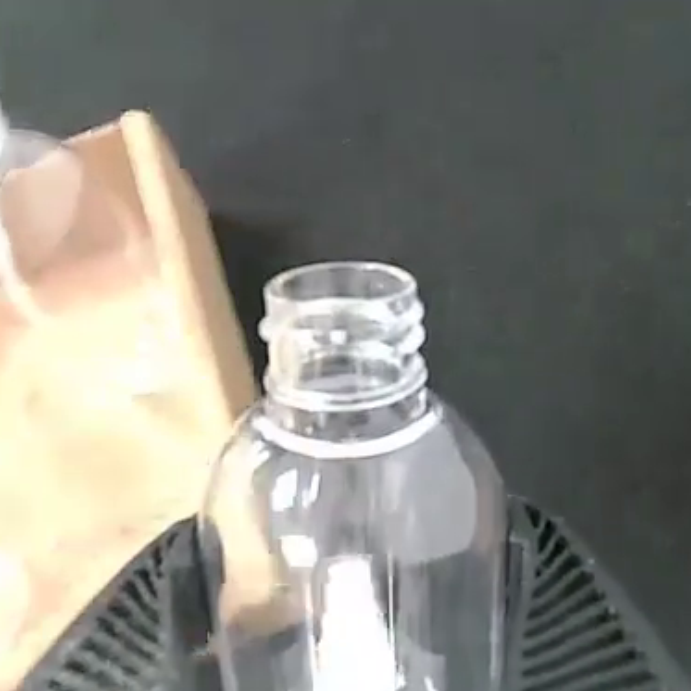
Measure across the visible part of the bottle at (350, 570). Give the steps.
Actual size: about 4.0 cm
Opposite edges: (215, 570), (502, 570)
Size in pixels = 502 - 215 = 287 px
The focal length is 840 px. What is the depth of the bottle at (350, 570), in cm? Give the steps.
Depth = focal length * actual size / size in pixels = 840 * 4.0 / 287 = 11.7 cm
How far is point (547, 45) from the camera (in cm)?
29.8
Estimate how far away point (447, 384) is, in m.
0.263
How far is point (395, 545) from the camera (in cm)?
10.9
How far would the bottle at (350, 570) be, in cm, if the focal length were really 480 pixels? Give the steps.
Depth = focal length * actual size / size in pixels = 480 * 4.0 / 287 = 6.7 cm
